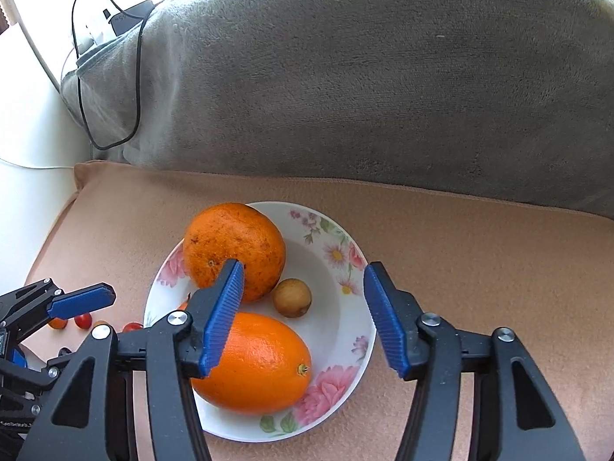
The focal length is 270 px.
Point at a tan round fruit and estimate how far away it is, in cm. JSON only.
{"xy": [290, 295], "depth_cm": 16.9}
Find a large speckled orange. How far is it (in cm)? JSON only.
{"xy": [225, 232], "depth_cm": 16.3}
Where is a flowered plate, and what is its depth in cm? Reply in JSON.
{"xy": [337, 329], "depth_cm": 15.4}
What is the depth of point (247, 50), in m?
0.15
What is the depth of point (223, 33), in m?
0.14
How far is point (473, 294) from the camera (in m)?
0.15
